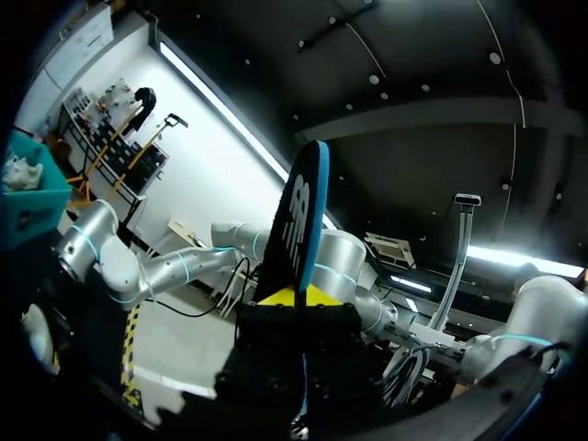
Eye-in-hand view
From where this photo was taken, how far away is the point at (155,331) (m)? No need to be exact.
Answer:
Approximately 1.16 m.
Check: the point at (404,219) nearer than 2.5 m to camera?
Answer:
No.
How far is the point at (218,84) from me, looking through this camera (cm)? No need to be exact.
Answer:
Approximately 224 cm.
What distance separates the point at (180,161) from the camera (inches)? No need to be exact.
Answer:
Approximately 96 in.
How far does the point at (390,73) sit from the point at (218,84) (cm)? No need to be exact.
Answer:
Approximately 238 cm.
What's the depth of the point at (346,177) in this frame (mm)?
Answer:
Approximately 3501 mm.
